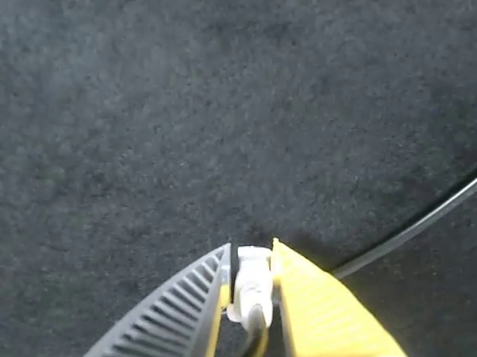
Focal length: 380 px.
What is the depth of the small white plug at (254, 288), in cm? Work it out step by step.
Physical span ≈ 1.1 cm
Endpoints: (233, 288), (271, 289)
Apparent span = √((271 - 233)² + (289 - 288)²) = 38 px
Depth = focal length · physical span / apparent span = 380 · 1.1 / 38 = 11.0 cm
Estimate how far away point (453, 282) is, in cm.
14.1
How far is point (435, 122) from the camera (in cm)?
12.3
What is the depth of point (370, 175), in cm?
12.8
